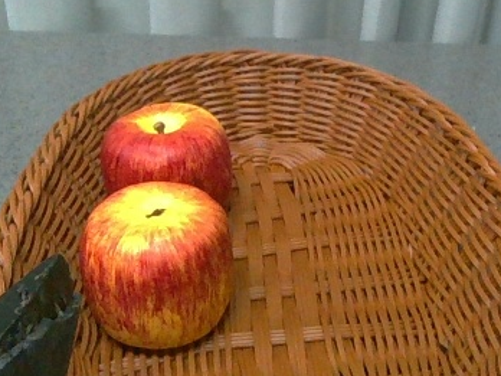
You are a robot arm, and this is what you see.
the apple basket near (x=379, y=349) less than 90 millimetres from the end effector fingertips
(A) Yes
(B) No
B
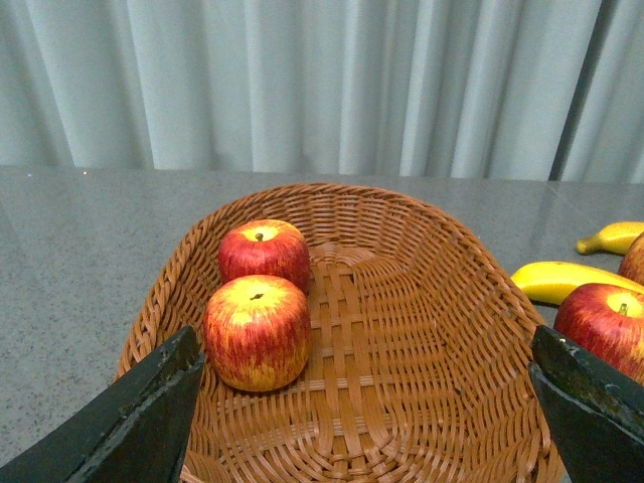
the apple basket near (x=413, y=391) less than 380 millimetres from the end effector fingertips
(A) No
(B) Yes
B
